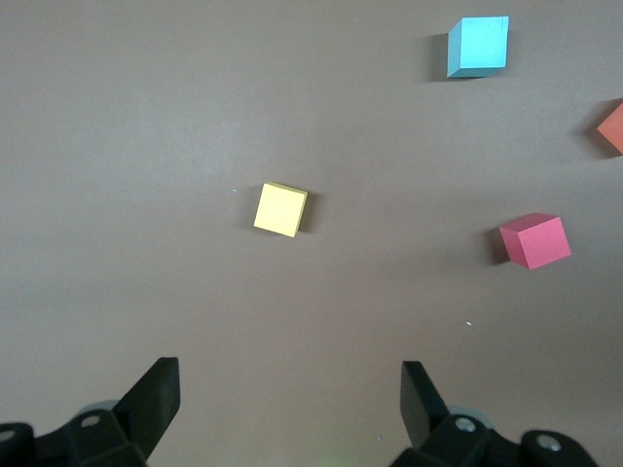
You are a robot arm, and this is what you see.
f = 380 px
1. Is the gripper going to be short of the yellow cube near (282, 203) even after moving 760 millimeters in the direction it points?
no
2. sideways offset the yellow cube near (282, 203) vs gripper
Close to 35 millimeters to the left.
